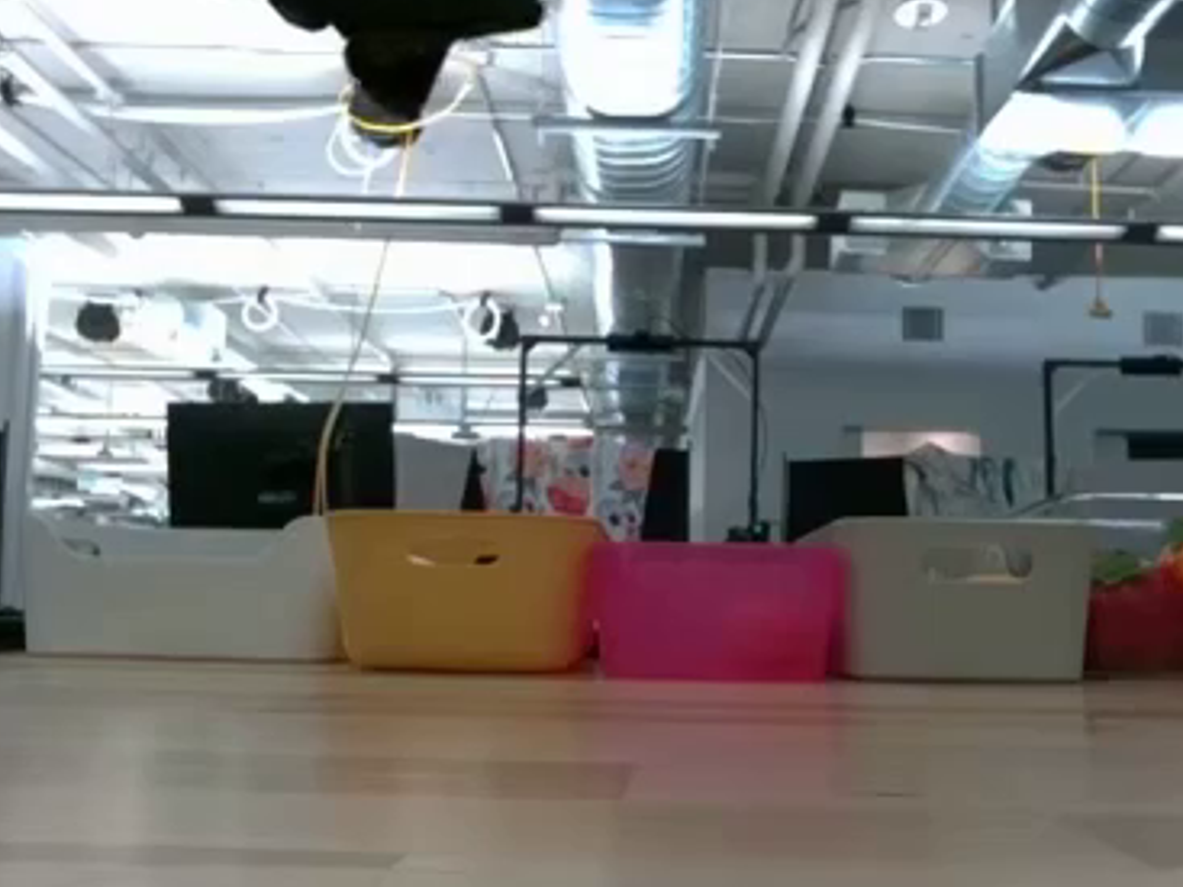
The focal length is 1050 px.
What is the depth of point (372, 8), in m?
0.388
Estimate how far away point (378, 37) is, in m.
0.408
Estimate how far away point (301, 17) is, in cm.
41.8
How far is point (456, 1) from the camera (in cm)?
38.1
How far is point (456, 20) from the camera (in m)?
0.395
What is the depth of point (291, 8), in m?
0.412
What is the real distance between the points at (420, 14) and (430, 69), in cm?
8.7
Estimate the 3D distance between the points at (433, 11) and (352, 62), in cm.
8.5
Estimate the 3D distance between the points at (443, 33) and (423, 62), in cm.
8.6
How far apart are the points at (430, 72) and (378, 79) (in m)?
0.036
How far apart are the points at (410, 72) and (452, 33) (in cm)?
9.3
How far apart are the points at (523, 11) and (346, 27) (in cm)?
9.1
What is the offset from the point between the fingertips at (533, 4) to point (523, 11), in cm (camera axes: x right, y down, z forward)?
-0.3, 0.4, -0.4
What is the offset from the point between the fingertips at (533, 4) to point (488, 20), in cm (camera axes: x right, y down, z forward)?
-1.7, 0.4, 0.4
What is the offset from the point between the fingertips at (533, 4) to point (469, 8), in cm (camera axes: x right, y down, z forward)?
-2.3, 0.3, -0.4
